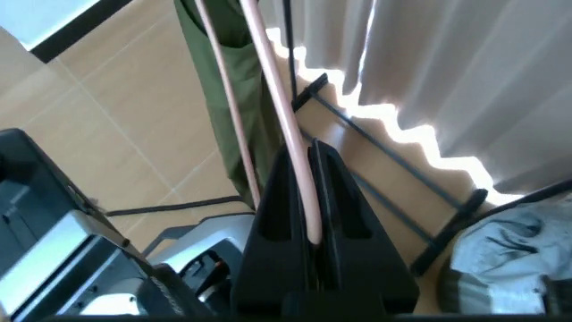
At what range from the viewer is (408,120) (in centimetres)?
97.0

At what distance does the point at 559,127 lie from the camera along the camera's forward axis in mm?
646

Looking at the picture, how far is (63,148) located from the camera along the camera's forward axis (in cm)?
123.4

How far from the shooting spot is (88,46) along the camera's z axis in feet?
4.63

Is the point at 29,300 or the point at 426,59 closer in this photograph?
the point at 29,300

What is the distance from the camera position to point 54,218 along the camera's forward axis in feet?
1.27

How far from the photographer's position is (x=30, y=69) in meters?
1.41

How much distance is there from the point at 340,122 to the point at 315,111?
105 mm

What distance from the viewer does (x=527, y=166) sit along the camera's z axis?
2.509 feet

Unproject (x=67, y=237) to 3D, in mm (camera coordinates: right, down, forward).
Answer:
(-278, 97, 370)

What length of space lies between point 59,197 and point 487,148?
1014 mm

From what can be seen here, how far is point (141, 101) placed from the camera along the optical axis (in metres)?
1.26

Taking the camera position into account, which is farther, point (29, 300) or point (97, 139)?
point (97, 139)

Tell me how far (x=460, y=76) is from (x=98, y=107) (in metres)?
1.38

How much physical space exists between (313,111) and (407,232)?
0.54 m

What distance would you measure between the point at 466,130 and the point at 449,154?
0.471 feet

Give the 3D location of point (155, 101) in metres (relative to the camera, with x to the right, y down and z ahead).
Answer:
(-0.550, -0.261, 1.245)

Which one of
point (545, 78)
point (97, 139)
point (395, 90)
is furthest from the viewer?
point (97, 139)

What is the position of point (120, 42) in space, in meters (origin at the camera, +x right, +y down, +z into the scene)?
(-0.791, -0.579, 1.392)

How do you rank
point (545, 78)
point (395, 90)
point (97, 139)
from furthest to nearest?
point (97, 139) → point (395, 90) → point (545, 78)

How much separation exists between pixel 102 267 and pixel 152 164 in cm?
84.1

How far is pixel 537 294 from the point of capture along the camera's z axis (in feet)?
1.50
